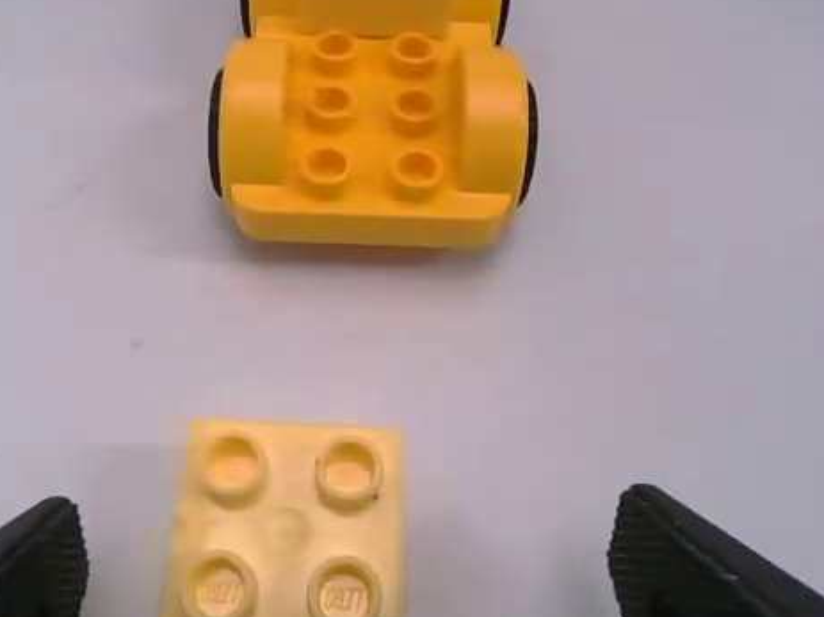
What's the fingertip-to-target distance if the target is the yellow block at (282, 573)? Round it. 1 cm.
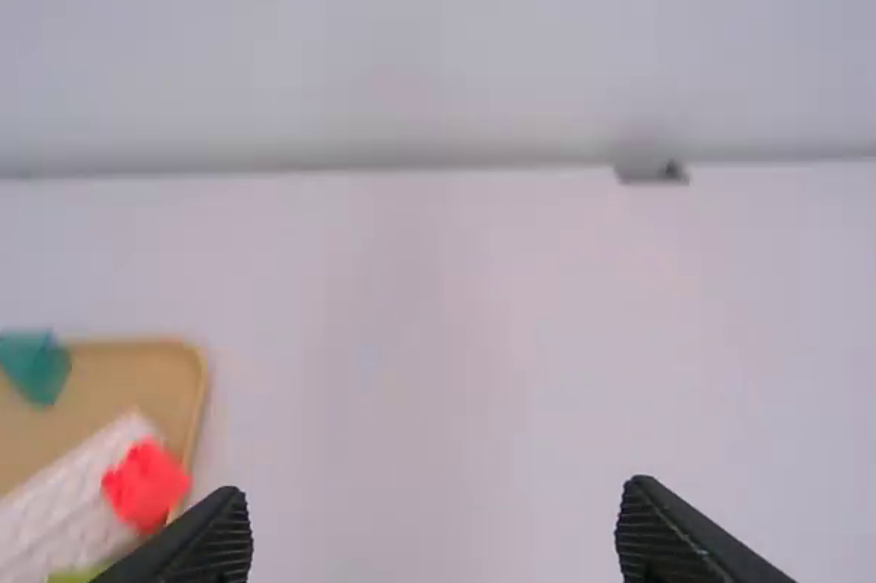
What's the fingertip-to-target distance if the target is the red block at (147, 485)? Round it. 24 cm.
